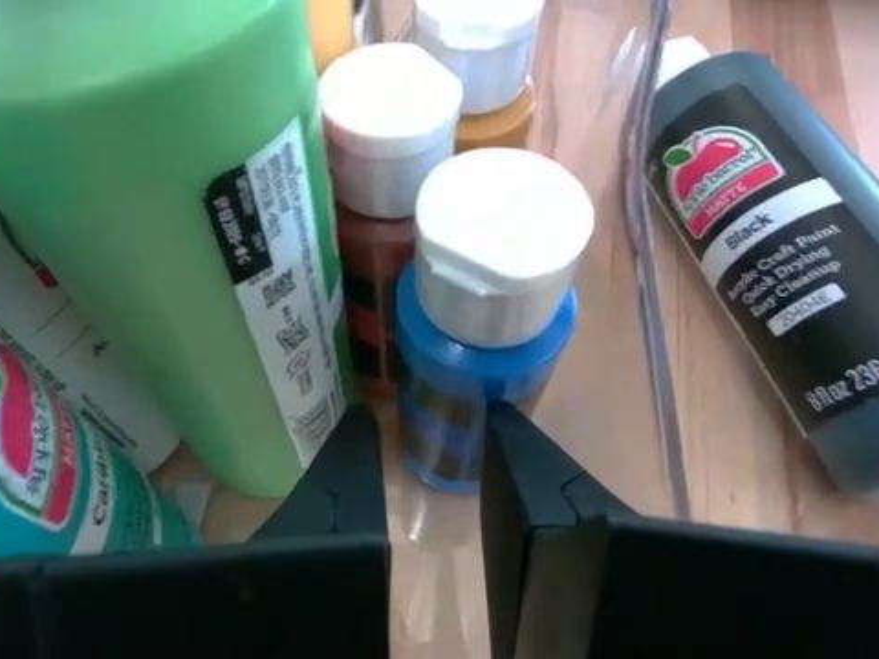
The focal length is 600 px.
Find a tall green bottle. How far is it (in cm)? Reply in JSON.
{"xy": [121, 108], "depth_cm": 6.1}
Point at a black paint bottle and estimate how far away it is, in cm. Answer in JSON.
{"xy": [813, 249], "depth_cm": 15.5}
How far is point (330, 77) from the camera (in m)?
0.109
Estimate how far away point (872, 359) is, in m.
0.141
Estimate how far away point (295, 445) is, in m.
0.144
